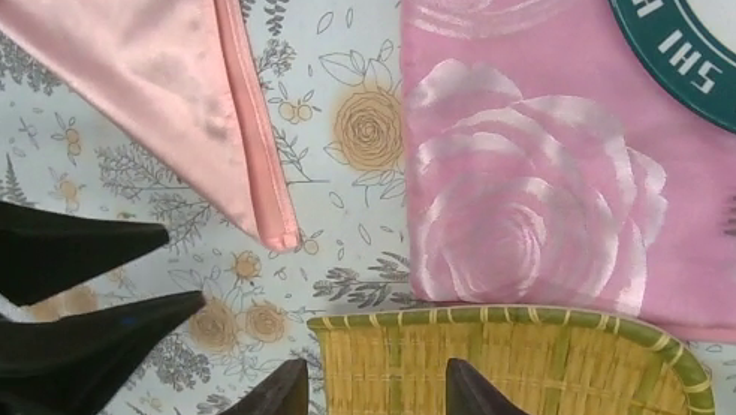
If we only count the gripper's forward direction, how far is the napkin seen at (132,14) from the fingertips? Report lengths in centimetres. 24.6 cm
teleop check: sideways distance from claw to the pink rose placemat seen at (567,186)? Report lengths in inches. right: 3.5 in
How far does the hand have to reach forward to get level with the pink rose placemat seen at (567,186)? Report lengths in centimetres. 13.9 cm
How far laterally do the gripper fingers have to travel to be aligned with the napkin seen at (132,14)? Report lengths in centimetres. left: 13.7 cm
